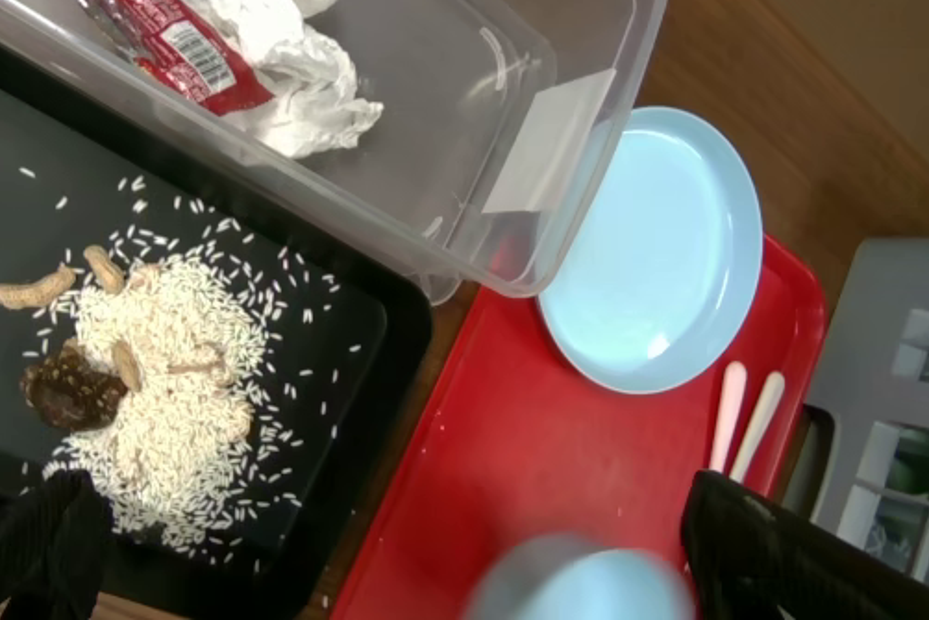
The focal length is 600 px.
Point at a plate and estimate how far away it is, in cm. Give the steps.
Location: (648, 295)
Edges: (603, 383), (727, 139)
Size in the image = √((727 − 603)² + (383 − 139)²) = 274 px
Real size ≈ 18.9 cm
Depth = focal length × real size ÷ size in the image = 600 × 18.9 ÷ 274 = 41.4 cm
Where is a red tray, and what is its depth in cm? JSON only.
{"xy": [541, 454], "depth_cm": 38.7}
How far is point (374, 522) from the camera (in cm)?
34.1
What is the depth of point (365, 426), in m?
0.32
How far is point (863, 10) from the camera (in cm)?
50.9
